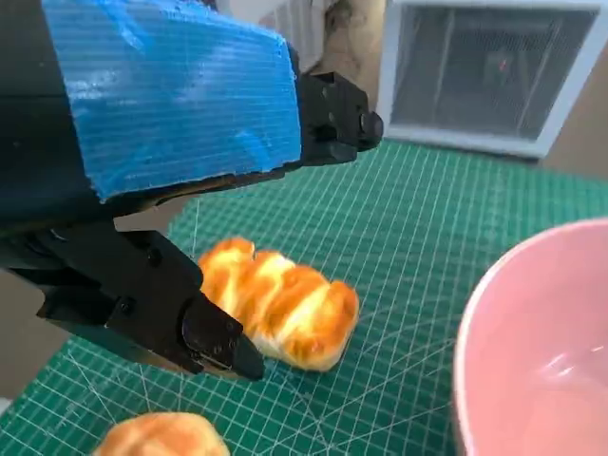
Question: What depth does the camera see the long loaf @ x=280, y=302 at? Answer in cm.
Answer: 22.2 cm

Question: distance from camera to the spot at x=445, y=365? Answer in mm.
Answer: 231 mm

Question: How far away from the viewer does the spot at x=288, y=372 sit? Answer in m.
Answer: 0.235 m

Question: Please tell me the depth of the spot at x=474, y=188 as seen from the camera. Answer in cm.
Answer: 33.2 cm

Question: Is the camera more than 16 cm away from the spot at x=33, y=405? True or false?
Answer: True

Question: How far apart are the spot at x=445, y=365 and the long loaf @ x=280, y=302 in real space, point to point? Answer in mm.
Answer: 110 mm

